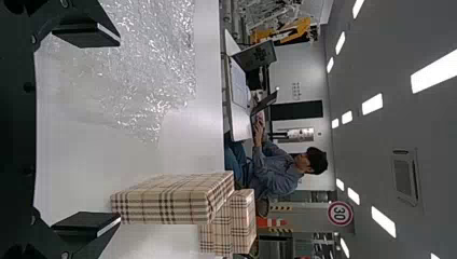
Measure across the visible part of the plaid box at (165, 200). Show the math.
Real span ≈ 12.1 cm
Opposite edges: (111, 203), (228, 197)
Apparent span = sqrt((228 - 111)^2 + (203 - 197)^2) = 117 px
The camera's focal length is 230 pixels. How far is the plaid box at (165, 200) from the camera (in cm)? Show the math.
Distance = focal length * real span / apparent span = 230 * 12.1 / 117 = 23.8 cm
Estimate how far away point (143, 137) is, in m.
0.294
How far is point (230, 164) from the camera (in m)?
1.805
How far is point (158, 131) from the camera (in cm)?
32.9
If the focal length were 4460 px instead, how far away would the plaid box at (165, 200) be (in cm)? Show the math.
Distance = focal length * real span / apparent span = 4460 * 12.1 / 117 = 461.2 cm
